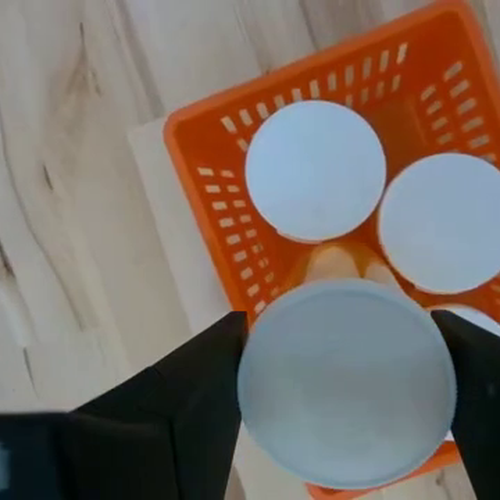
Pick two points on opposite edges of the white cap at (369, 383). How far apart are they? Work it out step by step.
Actual span ≈ 4.2 cm
Edges: (238, 383), (456, 383)
Span in the image = 456 − 238 = 218 px
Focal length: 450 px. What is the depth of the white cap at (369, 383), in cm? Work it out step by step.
Depth = focal length × actual span ÷ span in the image = 450 × 4.2 ÷ 218 = 8.7 cm
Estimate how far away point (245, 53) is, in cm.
20.8
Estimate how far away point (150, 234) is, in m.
0.217
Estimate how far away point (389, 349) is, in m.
0.086
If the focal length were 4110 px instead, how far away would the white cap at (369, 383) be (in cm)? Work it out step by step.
Depth = focal length × actual span ÷ span in the image = 4110 × 4.2 ÷ 218 = 79.2 cm
